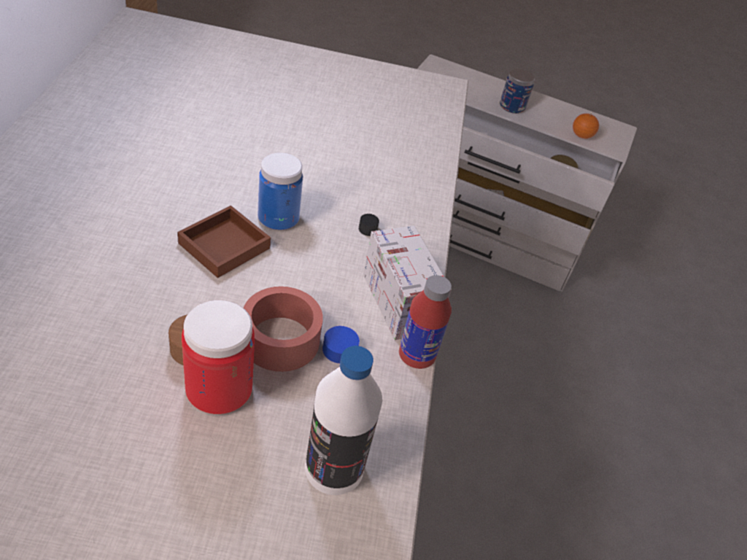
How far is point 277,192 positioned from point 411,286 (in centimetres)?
24.5

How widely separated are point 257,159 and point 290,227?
0.559 ft

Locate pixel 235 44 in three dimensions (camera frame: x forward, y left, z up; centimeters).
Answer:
(141.1, 27.2, 46.4)

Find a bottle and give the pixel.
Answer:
[426,324]

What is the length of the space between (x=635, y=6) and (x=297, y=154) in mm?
3689

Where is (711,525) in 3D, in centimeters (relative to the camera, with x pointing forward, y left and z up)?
(186.7, -88.0, -63.9)

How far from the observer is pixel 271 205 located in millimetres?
1018

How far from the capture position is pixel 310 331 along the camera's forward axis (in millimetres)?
869

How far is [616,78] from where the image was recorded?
351.9cm

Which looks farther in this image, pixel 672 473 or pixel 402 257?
pixel 672 473

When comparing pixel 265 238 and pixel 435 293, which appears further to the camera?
pixel 265 238

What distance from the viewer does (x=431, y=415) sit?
77.88 inches

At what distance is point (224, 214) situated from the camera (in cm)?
103.9

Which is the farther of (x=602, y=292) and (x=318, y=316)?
(x=602, y=292)

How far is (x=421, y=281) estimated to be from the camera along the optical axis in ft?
2.969

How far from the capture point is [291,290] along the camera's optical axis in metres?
0.911

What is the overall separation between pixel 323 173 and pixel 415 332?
39.9 cm

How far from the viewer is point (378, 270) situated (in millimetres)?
958
